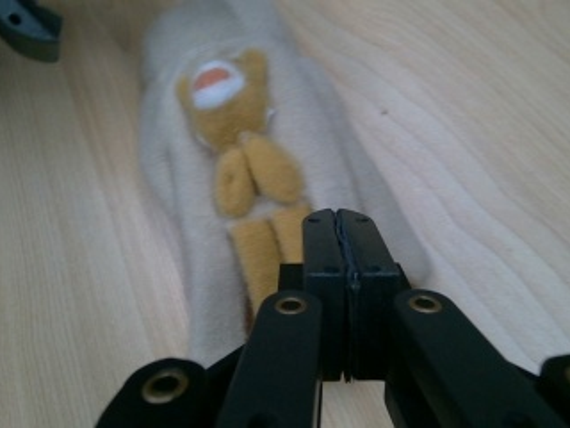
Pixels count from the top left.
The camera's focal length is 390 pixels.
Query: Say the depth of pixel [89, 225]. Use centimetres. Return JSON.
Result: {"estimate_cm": 20.2}
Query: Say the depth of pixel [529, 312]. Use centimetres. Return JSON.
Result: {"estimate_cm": 15.0}
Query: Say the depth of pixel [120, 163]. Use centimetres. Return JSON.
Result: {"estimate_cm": 21.6}
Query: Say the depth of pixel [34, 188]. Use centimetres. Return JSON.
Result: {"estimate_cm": 21.8}
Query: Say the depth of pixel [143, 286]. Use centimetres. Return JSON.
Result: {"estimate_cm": 18.3}
